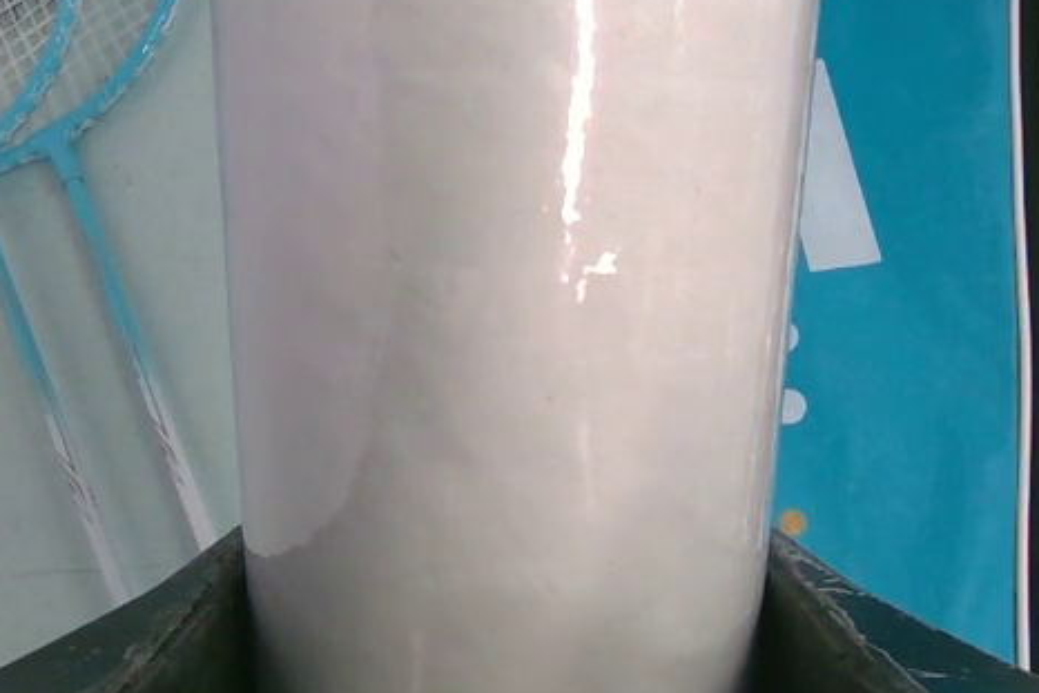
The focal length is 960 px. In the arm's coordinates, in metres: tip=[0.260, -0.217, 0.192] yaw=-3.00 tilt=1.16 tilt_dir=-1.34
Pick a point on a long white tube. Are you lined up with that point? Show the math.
Long white tube: at (518, 47)
Where the gripper would land if it went straight down: (509, 532)
Offset right in the picture ≈ 0.017 m
Offset up in the picture ≈ 0.028 m
Picture right, in the arm's axes = (cos(yaw), sin(yaw)) = (cos(-3.00), sin(-3.00)) = (-0.990, -0.141)
Picture up, in the arm's axes = (-sin(yaw), cos(yaw)) = (0.141, -0.990)
Move = offset right * picture right + offset up * picture up = 0.017 * (-0.990, -0.141) + 0.028 * (0.141, -0.990) = (-0.013, -0.030) m
Goal = tip + move = (0.260, -0.217) + (-0.013, -0.030) = (0.247, -0.247) m
Distance to move = sqrt((-0.013)^2 + (-0.030)^2) = 0.033 m
Lined up (within 0.02 m)? 0.033 >= 0.02, so no
